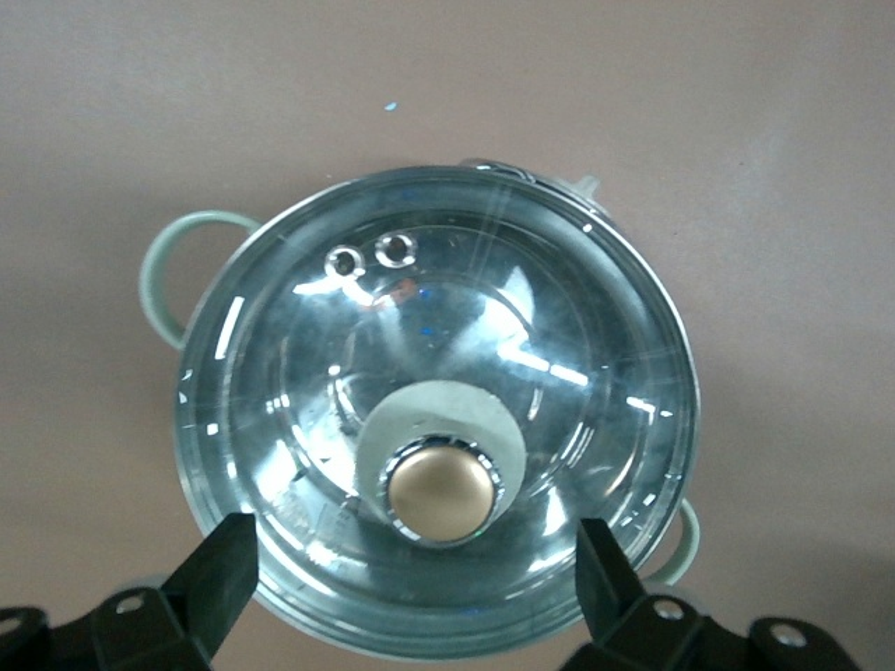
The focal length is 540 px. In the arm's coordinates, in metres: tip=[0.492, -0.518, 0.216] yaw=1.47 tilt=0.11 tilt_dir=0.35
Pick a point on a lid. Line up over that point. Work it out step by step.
Lid: at (467, 434)
Spot straight below the gripper: (418, 503)
Offset right in the image ≈ 0.019 m
Offset up in the image ≈ 0.019 m
Image right, in the arm's axes = (cos(yaw), sin(yaw)) = (cos(1.47), sin(1.47)) = (0.101, 0.995)
Image up, in the arm's axes = (-sin(yaw), cos(yaw)) = (-0.995, 0.101)
Move = offset right · image right + offset up · image up = 0.019 · (0.101, 0.995) + 0.019 · (-0.995, 0.101) = (-0.017, 0.021) m
Goal = tip + move = (0.492, -0.518) + (-0.017, 0.021) = (0.475, -0.497) m
Length of the move = √((-0.017)² + 0.021²) = 0.027 m
Already lined up (within 0.02 m)? 0.027 ≥ 0.02, so no
